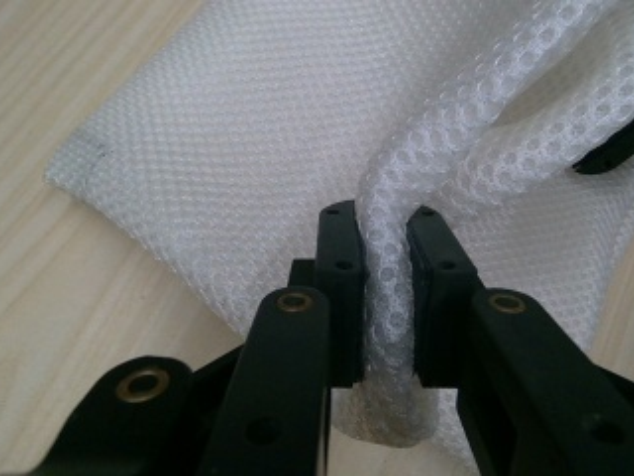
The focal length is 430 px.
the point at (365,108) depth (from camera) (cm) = 18
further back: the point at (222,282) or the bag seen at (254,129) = bag seen at (254,129)
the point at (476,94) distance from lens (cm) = 9
